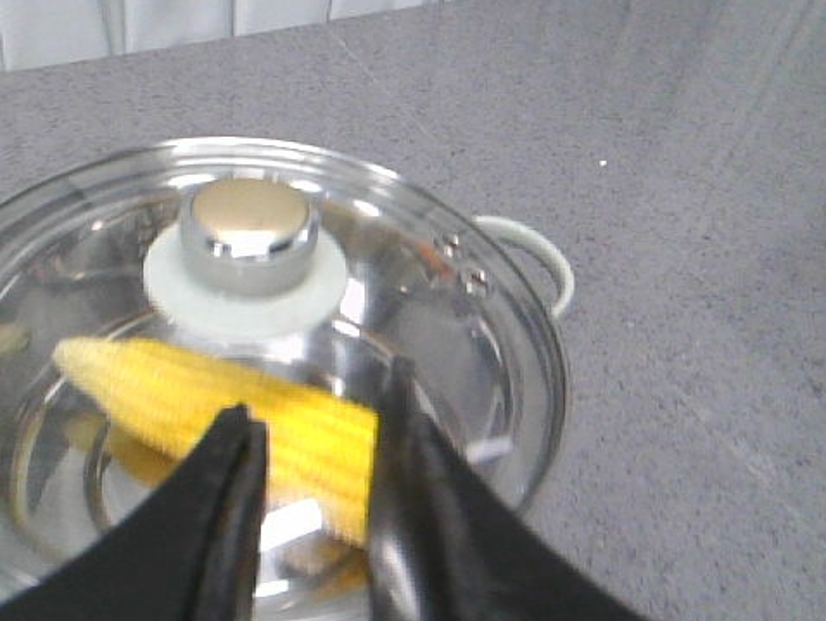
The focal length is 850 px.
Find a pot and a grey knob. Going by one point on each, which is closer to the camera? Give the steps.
Pot: at (375, 274), depth ≈ 39.3 cm
Grey knob: at (249, 230), depth ≈ 26.8 cm
Compare the depths: 26.8 < 39.3
Closer: grey knob
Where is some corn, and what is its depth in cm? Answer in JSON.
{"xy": [156, 390], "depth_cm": 35.6}
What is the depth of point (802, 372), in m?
0.518
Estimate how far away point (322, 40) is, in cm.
77.4
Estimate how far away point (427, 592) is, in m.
0.086
